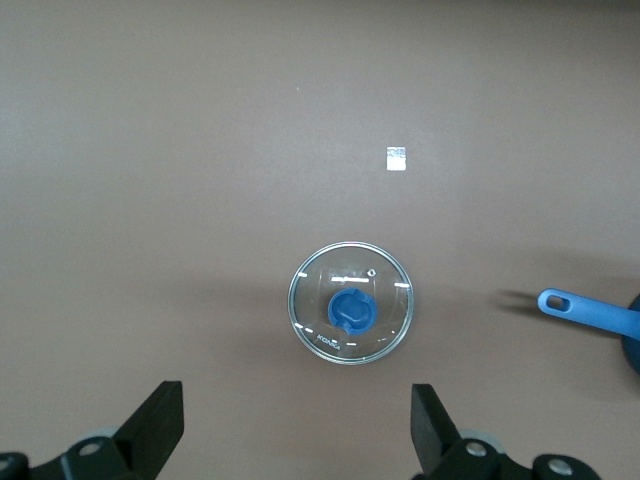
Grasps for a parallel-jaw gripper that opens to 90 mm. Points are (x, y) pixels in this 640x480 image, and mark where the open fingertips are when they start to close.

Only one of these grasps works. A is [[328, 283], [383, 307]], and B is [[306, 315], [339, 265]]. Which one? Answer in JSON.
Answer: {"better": "A", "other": "slips"}

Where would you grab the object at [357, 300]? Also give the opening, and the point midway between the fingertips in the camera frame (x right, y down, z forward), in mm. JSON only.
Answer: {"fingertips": [[320, 312], [381, 299]], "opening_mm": 82, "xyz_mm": [37, 82, 519]}

